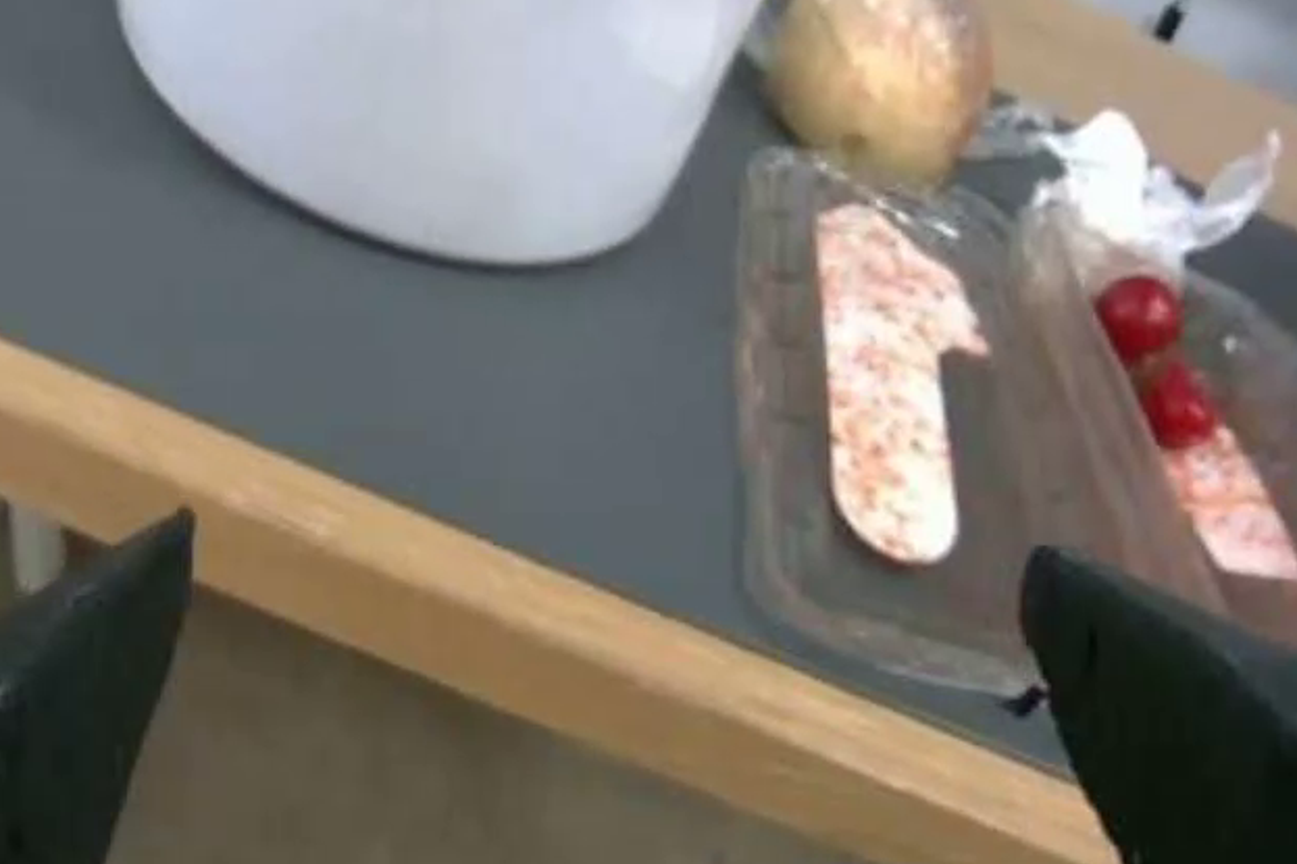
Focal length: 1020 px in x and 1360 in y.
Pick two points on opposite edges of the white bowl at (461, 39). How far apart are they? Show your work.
Actual span ≈ 18.1 cm
Edge pixels: (125, 39), (744, 39)
Span in pixels = 744 - 125 = 619 px
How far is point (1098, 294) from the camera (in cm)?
38.9
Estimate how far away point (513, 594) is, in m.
0.228
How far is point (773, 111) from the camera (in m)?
0.429
